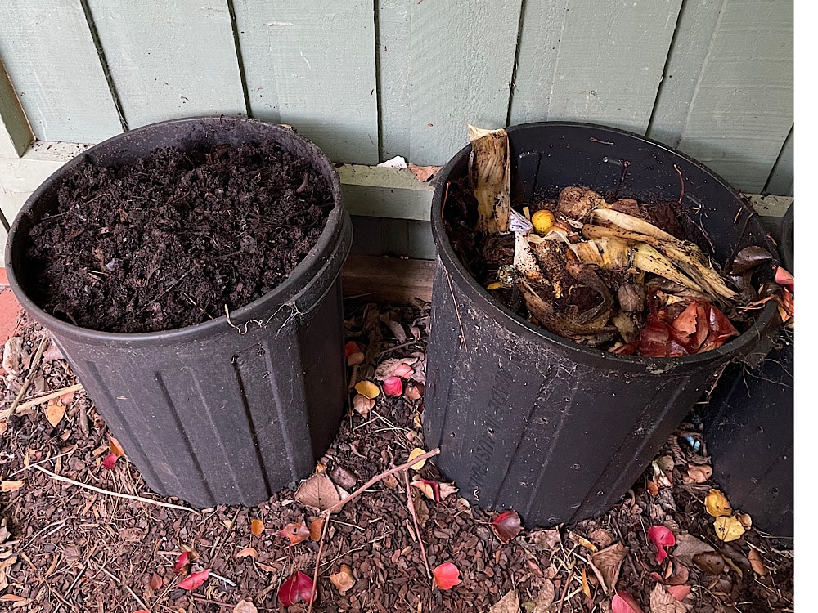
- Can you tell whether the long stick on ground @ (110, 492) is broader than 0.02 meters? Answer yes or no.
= no
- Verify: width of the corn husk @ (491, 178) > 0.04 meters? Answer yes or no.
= yes
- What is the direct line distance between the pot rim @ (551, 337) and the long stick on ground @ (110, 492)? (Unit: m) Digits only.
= 0.70
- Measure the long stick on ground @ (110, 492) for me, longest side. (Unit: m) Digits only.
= 0.25
